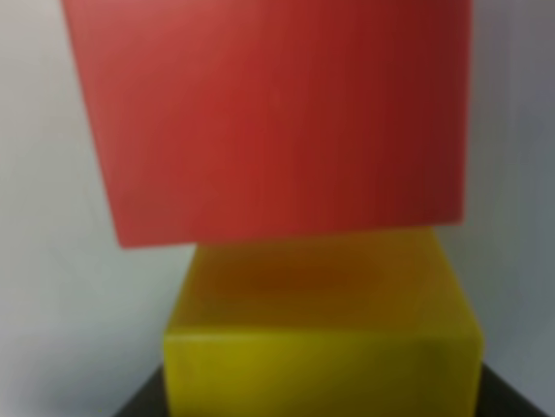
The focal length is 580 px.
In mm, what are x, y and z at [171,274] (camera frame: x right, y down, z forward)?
(-21, 13, 117)

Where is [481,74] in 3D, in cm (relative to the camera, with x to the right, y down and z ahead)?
(3.5, -2.3, 10.2)

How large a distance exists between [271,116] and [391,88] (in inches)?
0.55

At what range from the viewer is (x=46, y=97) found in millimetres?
105

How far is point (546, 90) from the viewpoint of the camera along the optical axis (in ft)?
0.336

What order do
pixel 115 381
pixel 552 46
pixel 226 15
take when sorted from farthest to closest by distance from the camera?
1. pixel 115 381
2. pixel 552 46
3. pixel 226 15

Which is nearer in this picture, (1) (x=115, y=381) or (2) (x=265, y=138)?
(2) (x=265, y=138)

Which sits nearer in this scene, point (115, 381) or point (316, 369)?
point (316, 369)

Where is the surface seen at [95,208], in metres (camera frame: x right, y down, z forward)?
(-0.035, 0.000, 0.113)

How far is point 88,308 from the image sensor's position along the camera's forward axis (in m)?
0.121

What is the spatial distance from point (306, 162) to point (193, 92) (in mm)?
15

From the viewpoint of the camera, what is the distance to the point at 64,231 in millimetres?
114

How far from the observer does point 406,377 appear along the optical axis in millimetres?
79

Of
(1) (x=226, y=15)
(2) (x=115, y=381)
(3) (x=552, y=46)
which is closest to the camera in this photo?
(1) (x=226, y=15)

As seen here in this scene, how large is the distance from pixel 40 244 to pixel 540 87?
9.7cm

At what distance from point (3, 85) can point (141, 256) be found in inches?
1.55

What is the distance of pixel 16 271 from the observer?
118 millimetres

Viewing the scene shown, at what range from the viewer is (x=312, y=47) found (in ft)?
0.213

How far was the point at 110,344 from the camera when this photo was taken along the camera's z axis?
124mm

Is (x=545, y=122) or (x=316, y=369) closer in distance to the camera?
(x=316, y=369)

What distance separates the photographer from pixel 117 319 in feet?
0.399

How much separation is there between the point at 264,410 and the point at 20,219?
6.3 centimetres

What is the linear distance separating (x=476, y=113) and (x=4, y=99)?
84 mm
